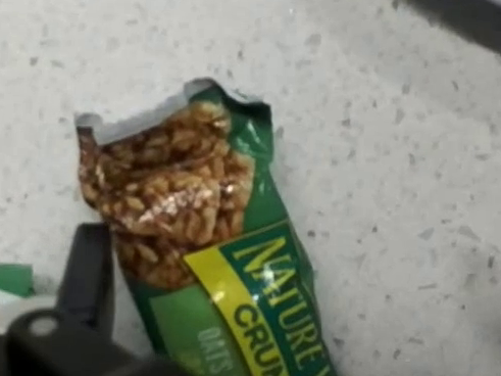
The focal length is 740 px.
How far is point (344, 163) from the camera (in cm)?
18.8
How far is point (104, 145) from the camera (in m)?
0.166
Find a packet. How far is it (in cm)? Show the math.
Location: (178, 185)
Edges: (127, 280), (295, 235)
Size in the image = sqrt((295 - 127)^2 + (280 - 235)^2) = 174 px
Actual size ≈ 3.8 cm
Distance from the camera = focal length * actual size / size in the image = 740 * 3.8 / 174 = 16.2 cm
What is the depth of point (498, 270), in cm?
19.1
